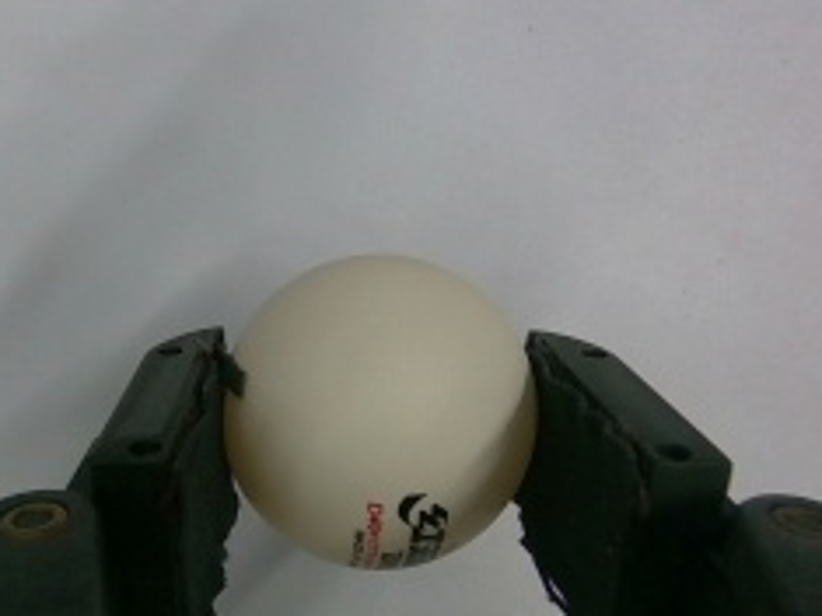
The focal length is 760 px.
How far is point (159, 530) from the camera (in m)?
0.07
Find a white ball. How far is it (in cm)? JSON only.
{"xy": [379, 428], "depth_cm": 7.4}
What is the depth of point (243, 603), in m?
0.15
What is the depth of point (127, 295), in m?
0.15
